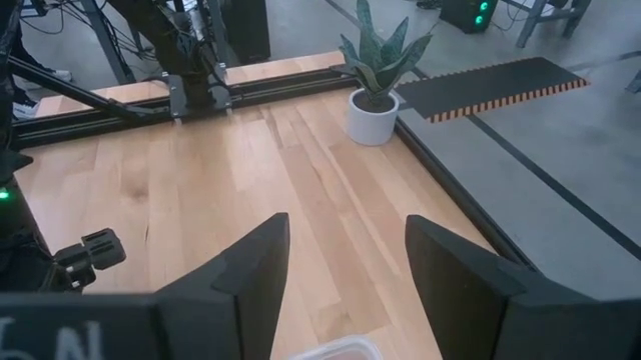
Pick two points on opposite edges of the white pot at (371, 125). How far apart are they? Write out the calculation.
Actual size: about 8.8 cm
Edge pixels: (348, 114), (393, 122)
Size in pixels = sqrt((393 - 348)^2 + (122 - 114)^2) = 46 px
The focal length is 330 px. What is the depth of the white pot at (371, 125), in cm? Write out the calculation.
Distance = focal length * actual size / size in pixels = 330 * 8.8 / 46 = 63.1 cm
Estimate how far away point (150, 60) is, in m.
2.37
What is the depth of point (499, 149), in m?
2.01
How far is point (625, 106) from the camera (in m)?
2.36
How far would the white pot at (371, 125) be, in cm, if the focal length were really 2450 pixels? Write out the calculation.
Distance = focal length * actual size / size in pixels = 2450 * 8.8 / 46 = 468.7 cm
